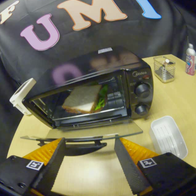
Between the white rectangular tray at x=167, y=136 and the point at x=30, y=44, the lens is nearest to the white rectangular tray at x=167, y=136.
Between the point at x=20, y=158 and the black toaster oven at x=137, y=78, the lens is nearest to the point at x=20, y=158.
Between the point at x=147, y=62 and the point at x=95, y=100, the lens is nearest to the point at x=95, y=100.
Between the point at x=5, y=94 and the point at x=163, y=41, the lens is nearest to the point at x=163, y=41.
